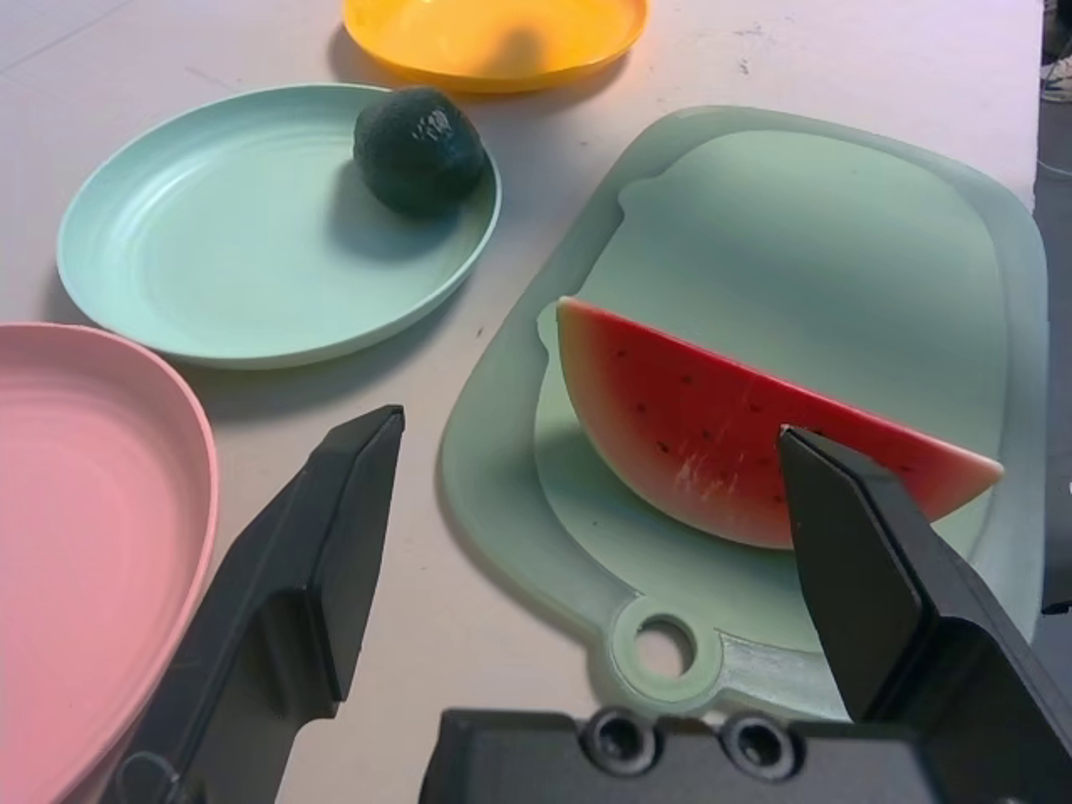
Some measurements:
> How far apart are the yellow plate at pixel (466, 46) and the watermelon at pixel (682, 419) in real space, point to point in millimeters? Spell it out.
Three hundred sixty-four millimetres
> Hey, how wide's the small dark green avocado in millimeters? Spell it out.
Fifty-seven millimetres
> Pick the farther one: the watermelon or the yellow plate.
The yellow plate
> how far away is the small dark green avocado from the camera in this shot
[millimeters] Spell it out.
Three hundred five millimetres
